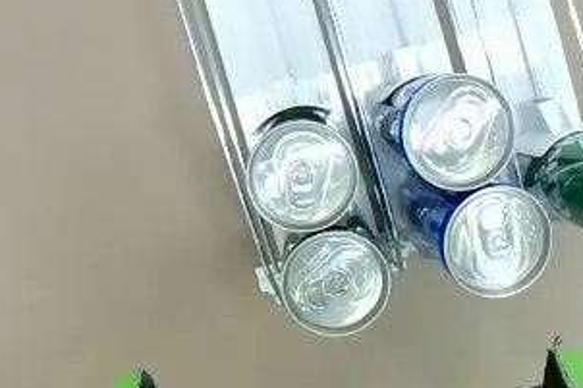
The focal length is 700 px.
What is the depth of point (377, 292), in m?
0.329
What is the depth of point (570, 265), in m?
0.455
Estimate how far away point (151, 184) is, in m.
0.446
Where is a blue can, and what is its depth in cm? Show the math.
Location: (489, 234)
Opposite edges: (469, 291), (478, 191)
Apparent size = √((478 - 469)² + (291 - 191)²) = 100 px
True size ≈ 4.6 cm
Distance from the camera = focal length × true size / apparent size = 700 × 4.6 / 100 = 32.2 cm
